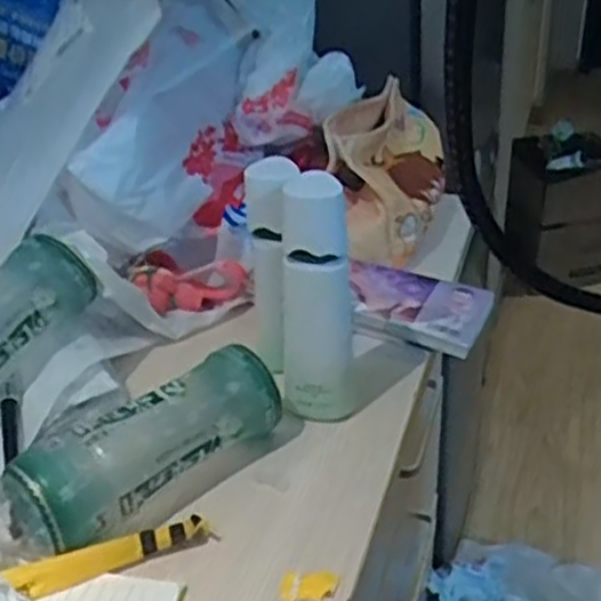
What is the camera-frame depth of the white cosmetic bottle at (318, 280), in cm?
54.1
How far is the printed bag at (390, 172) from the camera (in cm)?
76.3
